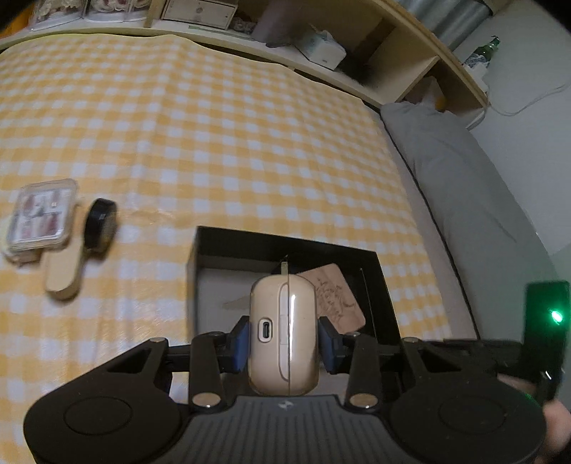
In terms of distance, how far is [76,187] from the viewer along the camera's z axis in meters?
0.189

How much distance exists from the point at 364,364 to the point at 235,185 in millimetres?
283

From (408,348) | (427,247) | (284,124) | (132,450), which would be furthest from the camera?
(427,247)

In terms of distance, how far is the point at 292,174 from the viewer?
0.370m

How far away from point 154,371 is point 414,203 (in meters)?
0.588

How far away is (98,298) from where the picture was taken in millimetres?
192

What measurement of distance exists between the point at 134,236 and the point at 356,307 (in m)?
0.236

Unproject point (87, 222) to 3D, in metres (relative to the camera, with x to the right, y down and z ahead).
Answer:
(-0.167, -0.032, 0.178)

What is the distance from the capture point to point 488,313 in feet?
1.400

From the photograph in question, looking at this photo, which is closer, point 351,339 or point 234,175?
point 351,339

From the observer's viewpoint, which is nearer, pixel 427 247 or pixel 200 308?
pixel 200 308

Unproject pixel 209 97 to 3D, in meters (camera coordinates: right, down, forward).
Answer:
(-0.121, -0.260, 0.356)

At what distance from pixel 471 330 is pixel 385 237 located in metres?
0.297

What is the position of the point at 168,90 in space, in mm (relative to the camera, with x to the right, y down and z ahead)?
(-178, -258, 315)

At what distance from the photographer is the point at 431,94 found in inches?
27.67

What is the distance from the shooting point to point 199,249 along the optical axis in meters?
0.229

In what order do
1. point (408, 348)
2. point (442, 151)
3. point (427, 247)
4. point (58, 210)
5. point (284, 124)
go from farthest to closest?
point (442, 151)
point (427, 247)
point (284, 124)
point (58, 210)
point (408, 348)

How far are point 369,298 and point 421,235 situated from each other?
29.7 cm

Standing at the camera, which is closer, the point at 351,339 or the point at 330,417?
the point at 330,417

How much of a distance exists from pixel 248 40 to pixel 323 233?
520mm

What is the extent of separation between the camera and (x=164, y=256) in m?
0.242

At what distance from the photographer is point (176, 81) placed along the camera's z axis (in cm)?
33.1

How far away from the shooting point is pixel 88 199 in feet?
0.713
